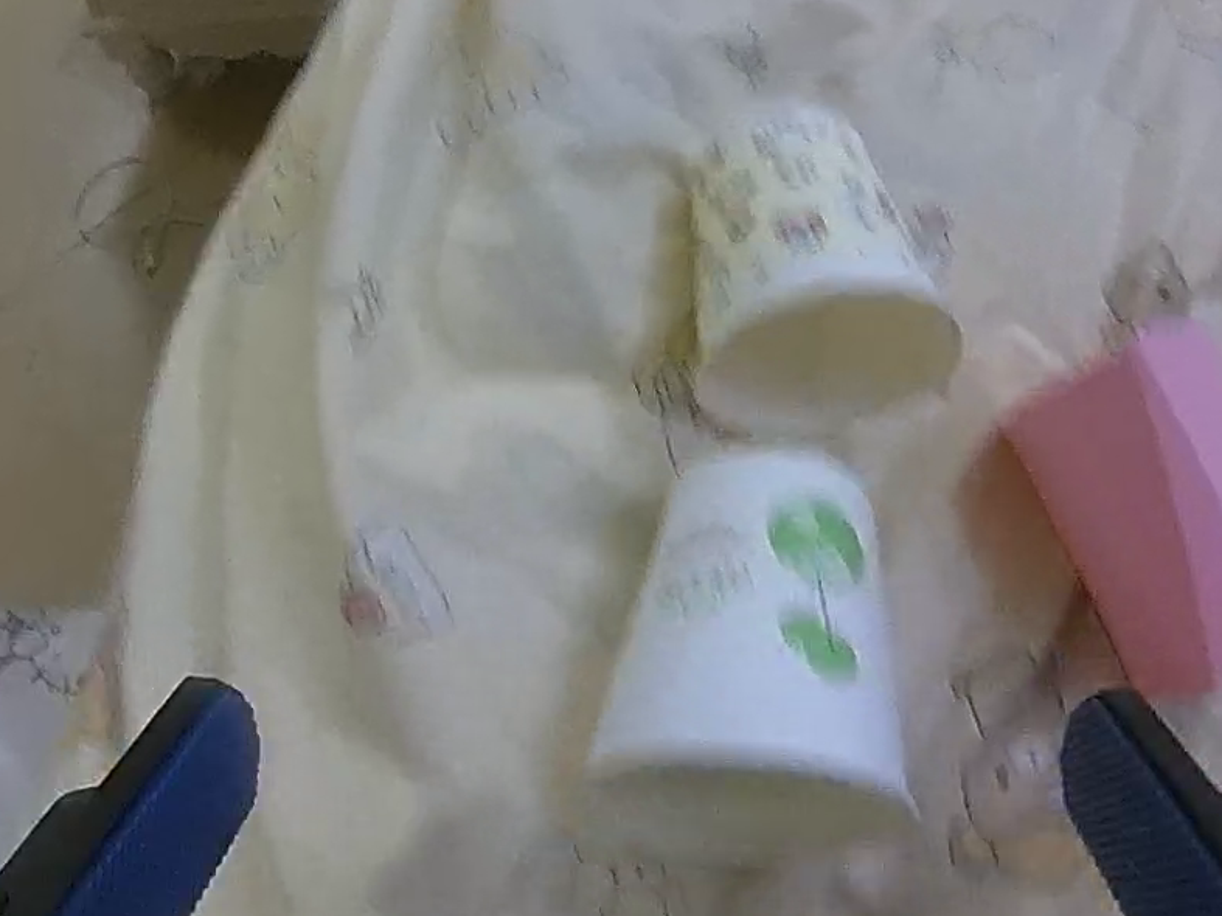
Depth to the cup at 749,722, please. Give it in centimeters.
Depth: 16.8 cm.
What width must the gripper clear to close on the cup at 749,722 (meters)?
I'd estimate 0.058 m.
